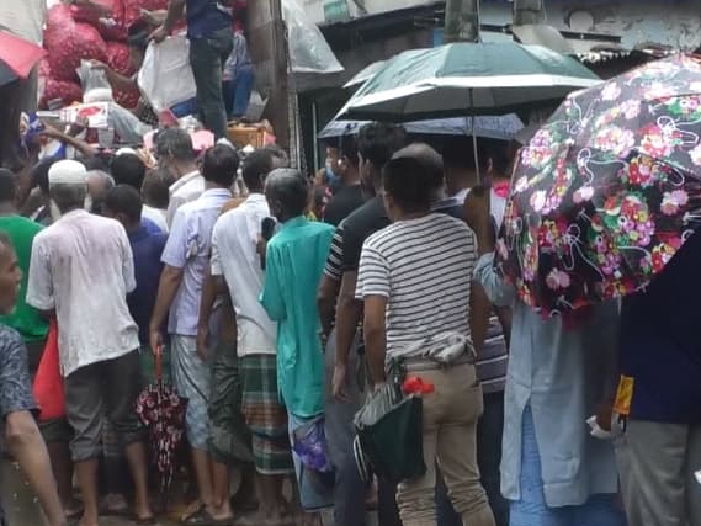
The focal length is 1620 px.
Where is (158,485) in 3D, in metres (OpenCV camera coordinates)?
(-1.10, 1.28, 9.33)

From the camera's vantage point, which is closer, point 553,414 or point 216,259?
point 553,414

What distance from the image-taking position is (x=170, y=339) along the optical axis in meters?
9.13

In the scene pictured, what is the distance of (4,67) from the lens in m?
10.4

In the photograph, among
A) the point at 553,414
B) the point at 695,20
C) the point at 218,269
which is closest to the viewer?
the point at 553,414

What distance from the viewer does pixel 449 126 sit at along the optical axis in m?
9.51

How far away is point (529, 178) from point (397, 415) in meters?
1.14

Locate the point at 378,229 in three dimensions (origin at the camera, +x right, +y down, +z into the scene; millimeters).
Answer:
(127, -148, 7217)

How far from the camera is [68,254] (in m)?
8.59

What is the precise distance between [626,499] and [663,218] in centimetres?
115

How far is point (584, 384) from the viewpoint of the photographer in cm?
623

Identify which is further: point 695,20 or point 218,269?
point 695,20

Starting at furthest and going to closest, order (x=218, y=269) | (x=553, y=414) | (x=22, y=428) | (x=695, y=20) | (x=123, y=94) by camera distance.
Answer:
(x=695, y=20) → (x=123, y=94) → (x=218, y=269) → (x=553, y=414) → (x=22, y=428)

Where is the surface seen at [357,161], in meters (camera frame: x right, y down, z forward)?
(0.04, -0.53, 8.53)

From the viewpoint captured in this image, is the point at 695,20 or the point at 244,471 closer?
the point at 244,471

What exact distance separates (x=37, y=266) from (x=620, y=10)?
38.8 feet

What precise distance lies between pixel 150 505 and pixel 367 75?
2746 mm

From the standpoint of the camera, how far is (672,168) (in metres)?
5.50

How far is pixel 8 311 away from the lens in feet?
16.6

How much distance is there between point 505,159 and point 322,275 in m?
1.05

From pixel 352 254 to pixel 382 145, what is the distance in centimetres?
56

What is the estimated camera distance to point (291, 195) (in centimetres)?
797

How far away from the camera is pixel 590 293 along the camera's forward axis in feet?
18.8
